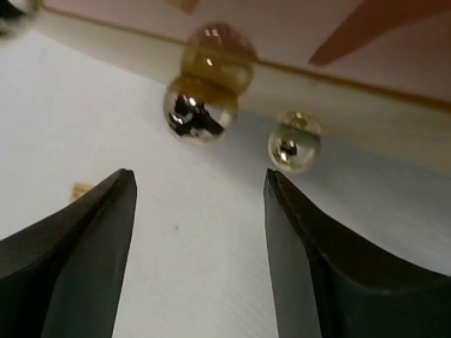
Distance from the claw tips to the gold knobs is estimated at 3 cm.
